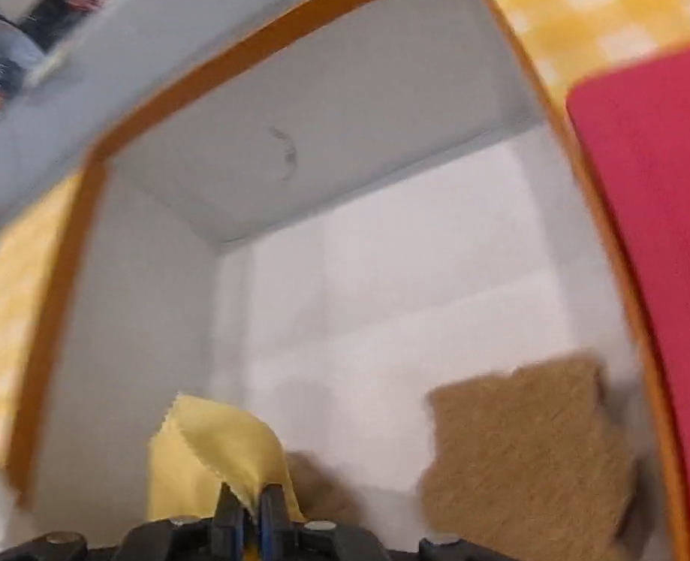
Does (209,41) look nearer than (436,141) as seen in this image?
No

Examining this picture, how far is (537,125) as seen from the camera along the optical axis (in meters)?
0.271

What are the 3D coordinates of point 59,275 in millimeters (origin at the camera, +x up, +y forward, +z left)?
(5, 223, 122)

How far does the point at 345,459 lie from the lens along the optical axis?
24.6 cm

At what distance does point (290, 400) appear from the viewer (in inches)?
10.92

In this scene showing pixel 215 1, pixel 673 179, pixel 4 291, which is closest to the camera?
pixel 673 179

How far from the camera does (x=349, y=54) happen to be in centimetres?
23.9

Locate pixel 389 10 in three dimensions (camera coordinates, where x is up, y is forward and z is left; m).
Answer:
(0.115, 0.221, -0.022)

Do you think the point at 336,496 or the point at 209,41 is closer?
the point at 336,496

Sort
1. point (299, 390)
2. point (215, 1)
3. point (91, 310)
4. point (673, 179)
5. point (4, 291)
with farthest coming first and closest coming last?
point (215, 1), point (4, 291), point (299, 390), point (91, 310), point (673, 179)

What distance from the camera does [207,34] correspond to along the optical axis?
159.0 centimetres

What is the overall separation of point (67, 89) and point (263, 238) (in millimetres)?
1712

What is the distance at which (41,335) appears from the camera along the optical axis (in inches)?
8.04

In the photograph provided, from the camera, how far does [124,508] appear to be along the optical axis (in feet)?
0.678

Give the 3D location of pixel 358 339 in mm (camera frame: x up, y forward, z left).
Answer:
(-29, 276, -7)

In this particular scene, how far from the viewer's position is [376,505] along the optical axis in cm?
22.5

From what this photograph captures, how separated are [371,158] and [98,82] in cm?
171.6

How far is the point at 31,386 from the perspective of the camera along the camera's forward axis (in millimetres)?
192

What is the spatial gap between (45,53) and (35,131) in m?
0.300

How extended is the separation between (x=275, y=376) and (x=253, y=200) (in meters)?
0.101

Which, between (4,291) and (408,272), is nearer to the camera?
(408,272)

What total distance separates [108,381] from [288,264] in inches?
5.10

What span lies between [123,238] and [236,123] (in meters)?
0.080
